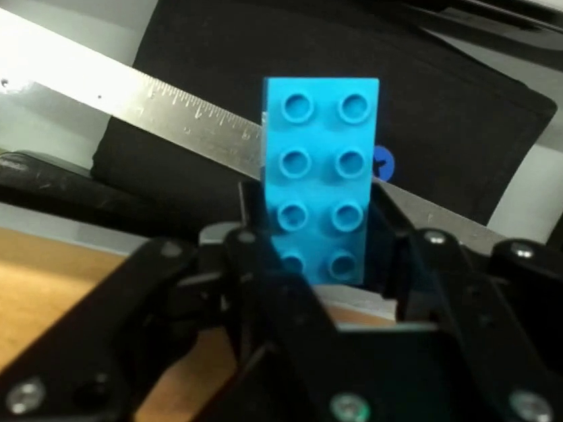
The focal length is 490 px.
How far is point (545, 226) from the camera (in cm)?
30.6
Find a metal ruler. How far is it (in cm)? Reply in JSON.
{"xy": [116, 87], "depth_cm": 24.3}
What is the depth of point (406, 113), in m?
0.273
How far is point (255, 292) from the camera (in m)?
0.096
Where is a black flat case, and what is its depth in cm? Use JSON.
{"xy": [209, 36], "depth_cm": 26.3}
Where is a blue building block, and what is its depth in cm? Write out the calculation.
Pixel: (321, 172)
Opposite edges: (315, 283), (321, 78)
Size in pixels = √((321 - 315)² + (283 - 78)²) = 205 px
Physical size ≈ 6.4 cm
Depth = focal length · physical size / size in pixels = 490 · 6.4 / 205 = 15.3 cm
